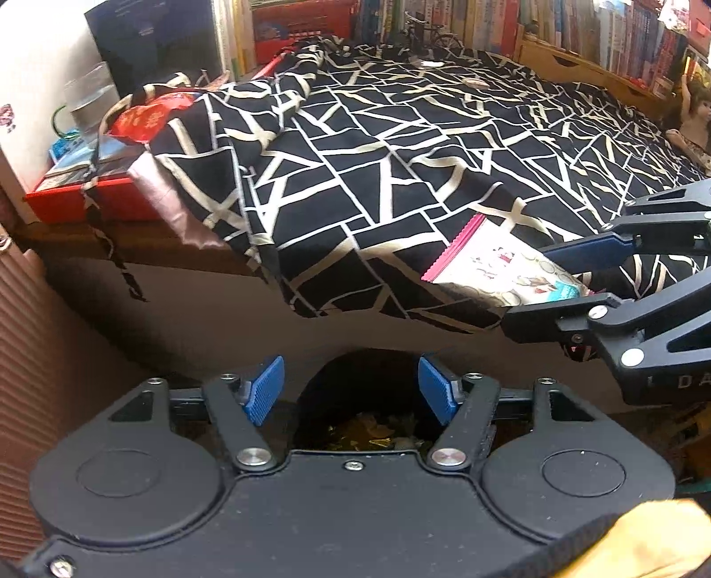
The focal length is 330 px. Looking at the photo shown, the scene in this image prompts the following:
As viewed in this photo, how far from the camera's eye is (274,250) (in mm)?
260

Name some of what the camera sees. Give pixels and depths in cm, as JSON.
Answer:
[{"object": "black-and-cream patterned cover", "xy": [400, 156], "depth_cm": 32.2}, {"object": "dark bin", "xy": [356, 378], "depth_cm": 49.3}]

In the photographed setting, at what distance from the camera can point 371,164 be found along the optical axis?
1.064ft

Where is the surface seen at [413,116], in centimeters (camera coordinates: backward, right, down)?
(-39.5, 7.8, -21.5)

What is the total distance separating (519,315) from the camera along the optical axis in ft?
0.438

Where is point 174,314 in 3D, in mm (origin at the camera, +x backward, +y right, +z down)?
(-421, -251, 46)

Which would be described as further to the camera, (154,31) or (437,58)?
(437,58)

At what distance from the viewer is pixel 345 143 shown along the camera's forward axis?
0.351 m

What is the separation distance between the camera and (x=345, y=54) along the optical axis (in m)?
0.538

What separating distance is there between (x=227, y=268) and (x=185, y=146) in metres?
0.123

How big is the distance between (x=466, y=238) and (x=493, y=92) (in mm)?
463

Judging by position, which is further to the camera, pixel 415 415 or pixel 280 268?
pixel 415 415

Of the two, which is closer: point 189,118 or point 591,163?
point 189,118

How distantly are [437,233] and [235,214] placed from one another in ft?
0.546

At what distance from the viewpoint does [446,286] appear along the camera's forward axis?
15.6cm

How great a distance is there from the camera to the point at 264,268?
25.8 centimetres

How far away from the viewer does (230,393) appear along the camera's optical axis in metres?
0.092

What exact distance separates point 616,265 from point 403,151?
243mm
